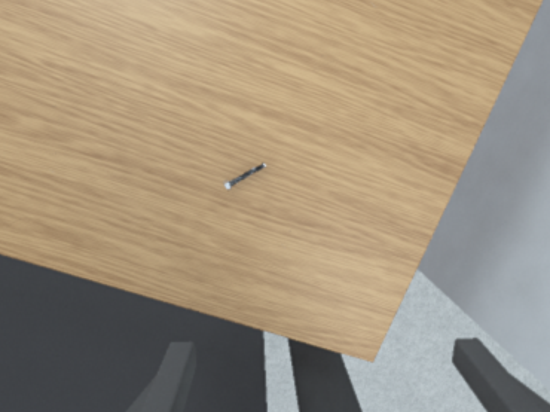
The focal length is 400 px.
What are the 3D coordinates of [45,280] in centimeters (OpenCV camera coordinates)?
(-59.7, 19.5, 102.4)

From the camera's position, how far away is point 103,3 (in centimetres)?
35.0

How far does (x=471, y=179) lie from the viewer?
93.5cm

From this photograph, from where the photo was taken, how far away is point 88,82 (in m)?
0.361

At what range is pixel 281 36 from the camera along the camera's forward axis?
36.2cm

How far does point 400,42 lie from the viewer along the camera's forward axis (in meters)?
0.368

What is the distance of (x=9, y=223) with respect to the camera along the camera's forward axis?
1.258ft

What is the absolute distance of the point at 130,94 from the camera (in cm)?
36.5

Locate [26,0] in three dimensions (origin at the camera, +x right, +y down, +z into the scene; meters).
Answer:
(-0.209, -0.171, 0.346)

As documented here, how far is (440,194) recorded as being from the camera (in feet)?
1.309

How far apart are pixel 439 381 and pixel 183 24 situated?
155.9cm

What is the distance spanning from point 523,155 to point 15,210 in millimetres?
847
